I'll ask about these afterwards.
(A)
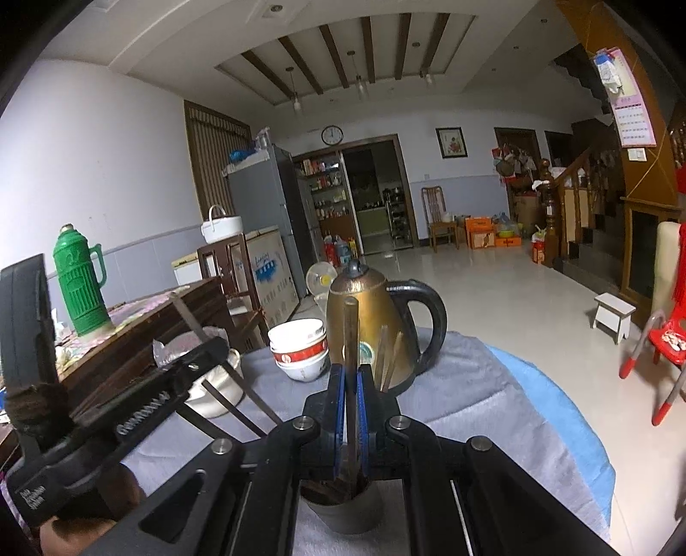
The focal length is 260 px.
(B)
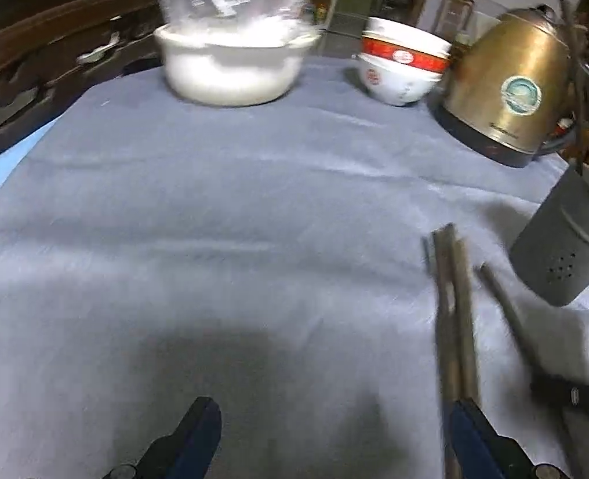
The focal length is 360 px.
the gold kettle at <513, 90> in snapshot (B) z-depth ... 1ft.
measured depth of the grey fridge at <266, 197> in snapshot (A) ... 9ft.
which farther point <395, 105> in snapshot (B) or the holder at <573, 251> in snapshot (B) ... Point <395, 105> in snapshot (B).
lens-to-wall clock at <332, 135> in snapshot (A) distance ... 13ft.
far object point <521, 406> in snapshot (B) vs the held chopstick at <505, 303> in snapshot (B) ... The held chopstick at <505, 303> in snapshot (B).
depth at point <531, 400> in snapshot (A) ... 1ft.
